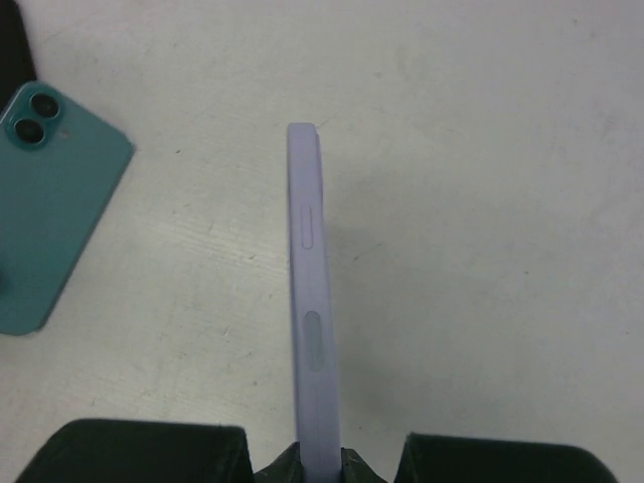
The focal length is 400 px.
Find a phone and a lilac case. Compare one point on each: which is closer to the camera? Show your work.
Phone: pixel (16, 62), depth ≈ 23.2 cm
Lilac case: pixel (312, 324), depth ≈ 10.9 cm
Depths: 10.9 < 23.2
Closer to the camera: lilac case
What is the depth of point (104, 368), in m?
0.244
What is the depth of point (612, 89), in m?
0.261
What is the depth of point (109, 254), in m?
0.243
